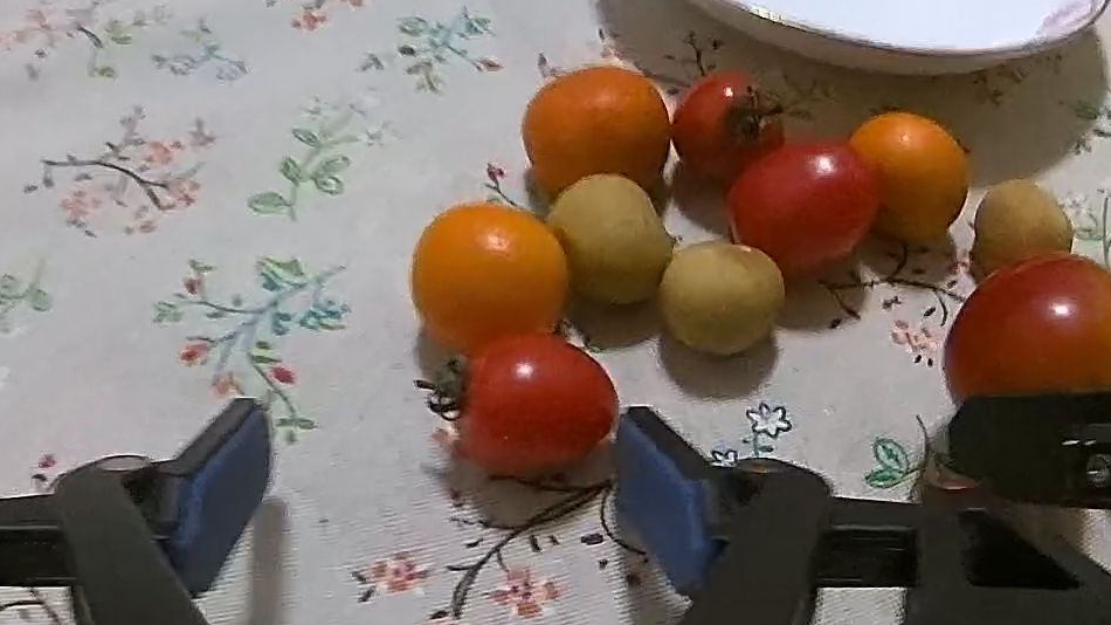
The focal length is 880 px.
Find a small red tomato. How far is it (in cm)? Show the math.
Pixel: (533, 403)
Opposite edges: (462, 406), (618, 406)
Apparent size = 618 - 462 = 156 px
Physical size ≈ 2.9 cm
Depth = focal length · physical size / apparent size = 880 · 2.9 / 156 = 16.4 cm
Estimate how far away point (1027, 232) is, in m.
0.17
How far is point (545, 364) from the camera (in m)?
0.16
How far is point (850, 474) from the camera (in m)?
0.16
